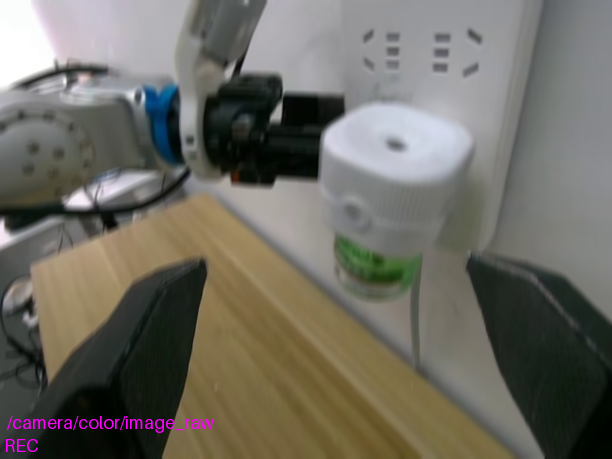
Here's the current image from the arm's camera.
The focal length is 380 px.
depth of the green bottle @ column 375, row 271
17.6 centimeters
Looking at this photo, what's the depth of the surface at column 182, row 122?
20.2 centimeters
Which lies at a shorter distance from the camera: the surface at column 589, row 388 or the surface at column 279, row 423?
the surface at column 589, row 388
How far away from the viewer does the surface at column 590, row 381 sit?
6.0 centimeters
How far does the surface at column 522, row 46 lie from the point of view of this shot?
14.0 centimeters
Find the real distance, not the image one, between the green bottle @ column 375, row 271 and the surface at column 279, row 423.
22.4 centimeters
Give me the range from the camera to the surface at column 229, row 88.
20.8 centimeters
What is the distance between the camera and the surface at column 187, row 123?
20.2 centimeters
